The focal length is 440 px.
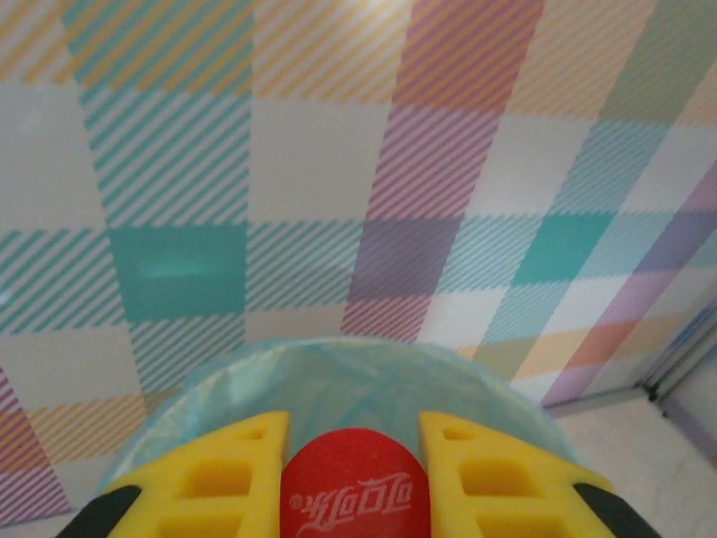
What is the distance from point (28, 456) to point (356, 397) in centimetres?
30.9

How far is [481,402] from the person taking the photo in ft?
0.948

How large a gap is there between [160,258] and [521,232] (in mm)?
303

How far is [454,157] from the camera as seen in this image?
322 mm

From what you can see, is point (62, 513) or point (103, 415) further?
point (62, 513)

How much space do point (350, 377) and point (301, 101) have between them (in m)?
0.183

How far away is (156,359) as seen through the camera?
1.185ft

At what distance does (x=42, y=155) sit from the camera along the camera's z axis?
0.236 meters

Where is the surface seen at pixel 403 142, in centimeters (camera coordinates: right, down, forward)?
(3.5, -8.7, 30.1)

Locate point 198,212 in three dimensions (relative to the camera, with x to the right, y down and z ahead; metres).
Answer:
(-0.100, -0.038, 0.287)

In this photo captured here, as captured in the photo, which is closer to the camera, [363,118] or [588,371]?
[363,118]

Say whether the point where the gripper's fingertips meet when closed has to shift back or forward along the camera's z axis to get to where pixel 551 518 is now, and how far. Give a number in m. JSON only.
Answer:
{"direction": "back", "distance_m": 0.038}

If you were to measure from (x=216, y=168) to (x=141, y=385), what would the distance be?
21.5cm

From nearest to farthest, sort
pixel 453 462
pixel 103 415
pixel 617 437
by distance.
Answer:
1. pixel 453 462
2. pixel 103 415
3. pixel 617 437

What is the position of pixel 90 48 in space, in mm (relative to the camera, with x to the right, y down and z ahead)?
(-128, -108, 212)

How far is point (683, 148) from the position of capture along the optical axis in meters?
0.392

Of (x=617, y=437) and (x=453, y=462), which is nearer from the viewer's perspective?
(x=453, y=462)

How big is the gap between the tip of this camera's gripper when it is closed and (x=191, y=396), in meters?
0.176

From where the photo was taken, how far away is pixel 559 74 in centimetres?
30.2

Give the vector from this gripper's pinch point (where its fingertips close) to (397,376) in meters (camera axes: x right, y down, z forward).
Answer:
(0.031, 0.039, 0.216)

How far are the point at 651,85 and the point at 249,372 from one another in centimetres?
36.2

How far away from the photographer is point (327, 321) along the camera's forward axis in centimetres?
39.6

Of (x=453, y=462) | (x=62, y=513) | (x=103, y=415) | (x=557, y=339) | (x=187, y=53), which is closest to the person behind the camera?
(x=453, y=462)

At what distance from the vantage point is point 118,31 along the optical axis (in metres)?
0.211

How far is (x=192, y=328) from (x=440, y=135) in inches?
9.49

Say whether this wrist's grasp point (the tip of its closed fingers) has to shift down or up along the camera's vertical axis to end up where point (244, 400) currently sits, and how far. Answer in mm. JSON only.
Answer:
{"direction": "down", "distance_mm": 48}

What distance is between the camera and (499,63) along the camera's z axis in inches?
11.15
